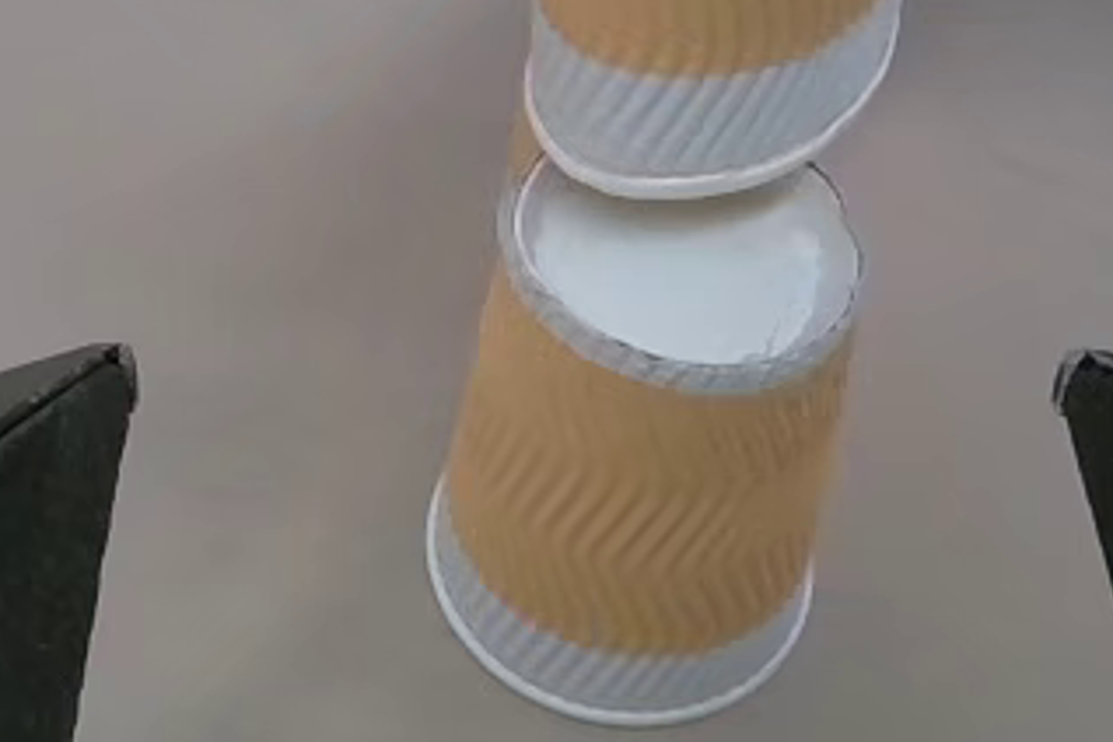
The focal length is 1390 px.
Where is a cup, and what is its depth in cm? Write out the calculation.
Pixel: (631, 495)
Edges: (463, 401), (832, 468)
Size in pixels = sqrt((832 - 463)^2 + (468 - 401)^2) = 375 px
Actual size ≈ 5.6 cm
Depth = focal length * actual size / size in pixels = 1390 * 5.6 / 375 = 20.8 cm
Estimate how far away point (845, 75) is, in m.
0.19
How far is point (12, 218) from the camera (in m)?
0.30
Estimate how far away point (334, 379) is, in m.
0.28
